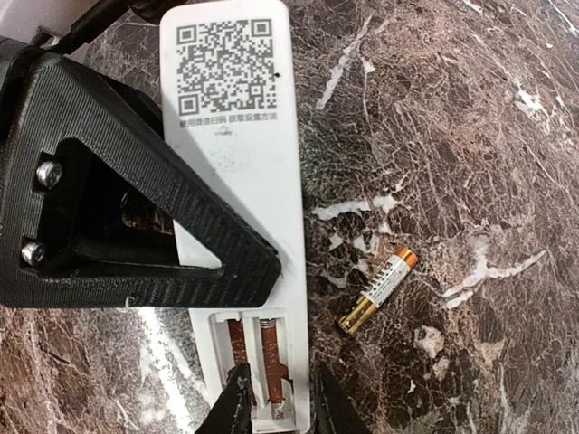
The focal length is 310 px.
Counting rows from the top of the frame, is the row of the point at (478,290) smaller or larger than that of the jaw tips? smaller
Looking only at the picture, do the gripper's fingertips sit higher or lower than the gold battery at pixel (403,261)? lower
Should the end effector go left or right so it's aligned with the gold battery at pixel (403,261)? right
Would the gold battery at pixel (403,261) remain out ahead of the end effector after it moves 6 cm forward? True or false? false
